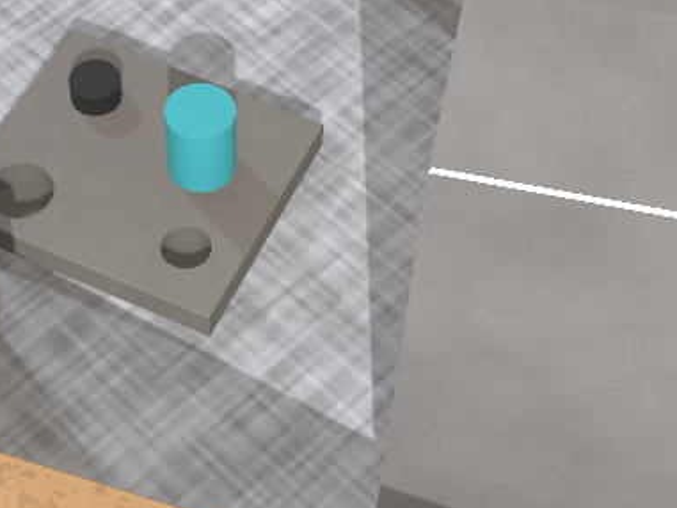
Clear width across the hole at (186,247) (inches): 0.6 inches
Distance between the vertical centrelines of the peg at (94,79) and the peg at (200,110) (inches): 1.8 inches
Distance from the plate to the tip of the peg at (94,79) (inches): 0.3 inches
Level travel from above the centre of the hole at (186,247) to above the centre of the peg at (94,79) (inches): 2.6 inches
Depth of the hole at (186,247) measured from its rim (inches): 0.3 inches
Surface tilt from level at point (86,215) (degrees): 0°
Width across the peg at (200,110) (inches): 0.9 inches
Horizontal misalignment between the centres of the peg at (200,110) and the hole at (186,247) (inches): 1.3 inches
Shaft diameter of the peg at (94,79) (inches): 0.7 inches
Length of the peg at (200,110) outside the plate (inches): 1.1 inches
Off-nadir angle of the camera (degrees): 34°
